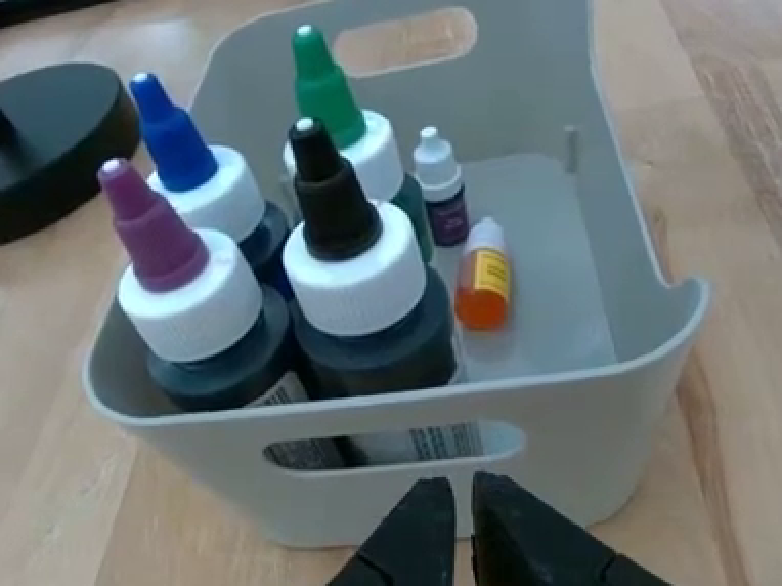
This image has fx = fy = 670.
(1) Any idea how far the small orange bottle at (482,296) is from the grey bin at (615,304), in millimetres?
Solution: 44 mm
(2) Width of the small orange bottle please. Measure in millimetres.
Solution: 20 mm
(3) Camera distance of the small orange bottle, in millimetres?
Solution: 231 mm
